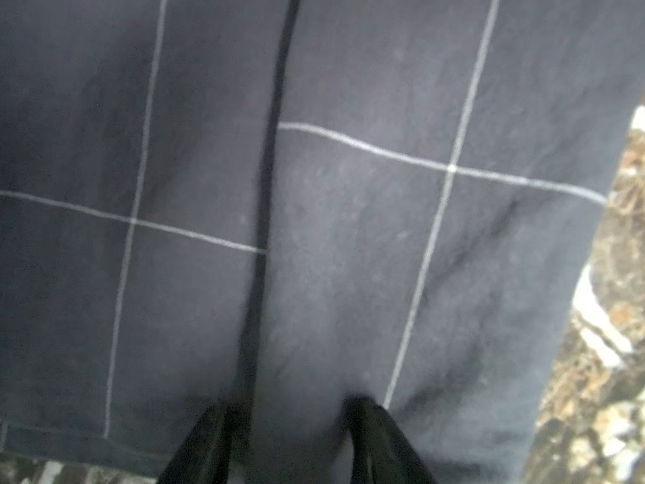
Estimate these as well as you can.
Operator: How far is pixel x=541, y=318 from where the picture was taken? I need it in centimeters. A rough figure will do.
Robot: 9 centimeters
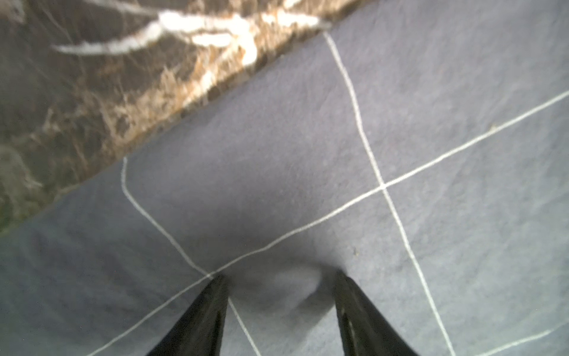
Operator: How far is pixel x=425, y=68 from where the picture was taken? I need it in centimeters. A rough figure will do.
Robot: 7 centimeters
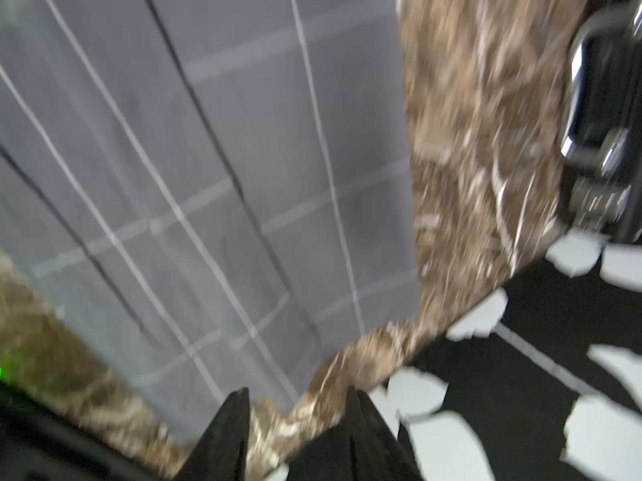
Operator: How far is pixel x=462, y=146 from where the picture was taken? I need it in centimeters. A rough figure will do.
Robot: 24 centimeters
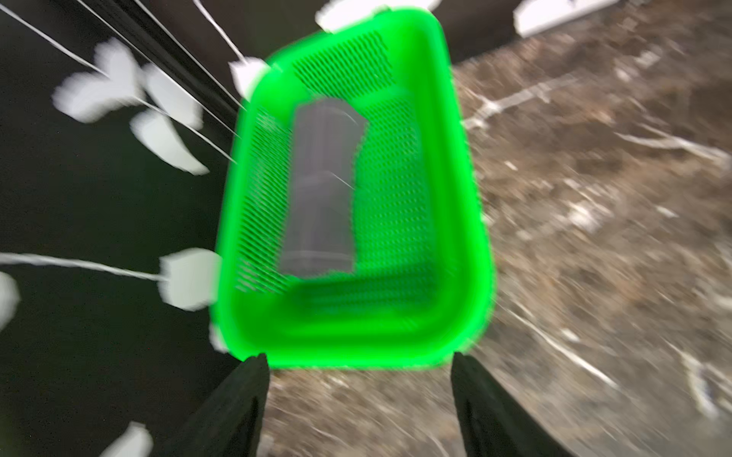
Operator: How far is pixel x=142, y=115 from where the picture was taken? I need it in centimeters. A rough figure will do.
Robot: 31 centimeters
